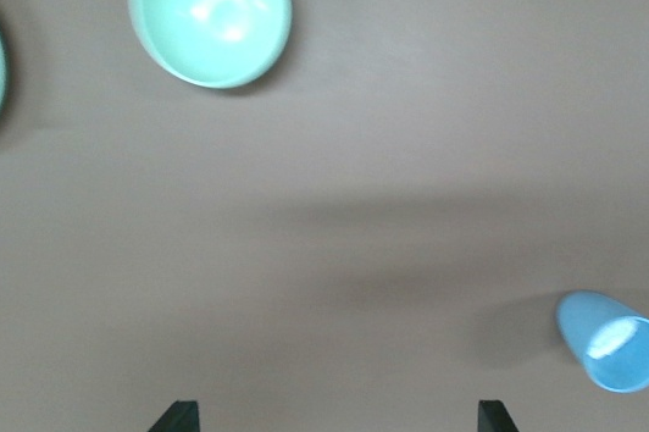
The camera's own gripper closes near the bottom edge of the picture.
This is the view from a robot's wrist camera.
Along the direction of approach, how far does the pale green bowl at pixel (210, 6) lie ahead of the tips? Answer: ~0.304 m
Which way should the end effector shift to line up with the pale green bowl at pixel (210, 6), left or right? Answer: left
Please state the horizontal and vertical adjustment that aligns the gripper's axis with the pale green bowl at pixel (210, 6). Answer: left by 0.141 m; up by 0.250 m
